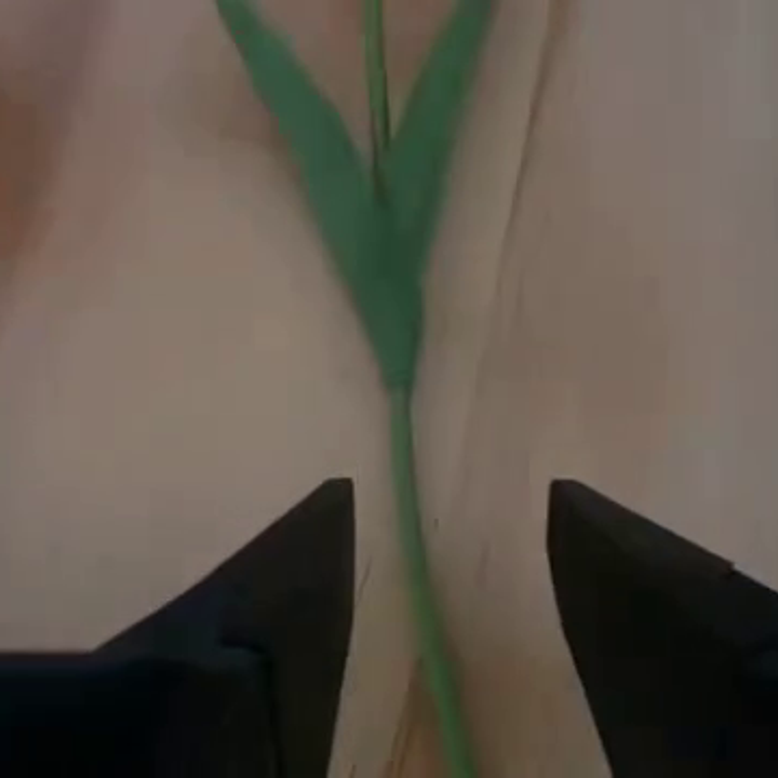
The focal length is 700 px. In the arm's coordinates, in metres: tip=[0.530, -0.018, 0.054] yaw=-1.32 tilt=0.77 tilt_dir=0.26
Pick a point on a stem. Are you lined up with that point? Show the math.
Stem: pixel (409, 467)
Going straight down, the gripper lands at: (445, 571)
Gap right in the image ≈ -0.008 m
Gap up in the image ≈ 0.023 m
Image right, in the arm's axes = (cos(yaw), sin(yaw)) = (cos(-1.32), sin(-1.32)) = (0.248, -0.969)
Image up, in the arm's axes = (-sin(yaw), cos(yaw)) = (0.969, 0.248)
Move = gap right × image right + gap up × image up = -0.008 × (0.248, -0.969) + 0.023 × (0.969, 0.248) = (0.020, 0.013) m
Target = tip + move = (0.530, -0.018) + (0.020, 0.013) = (0.550, -0.005) m
Length of the move = √(0.020² + 0.013²) = 0.024 m
Lined up (within 0.02 m)? 0.024 ≥ 0.02, so no
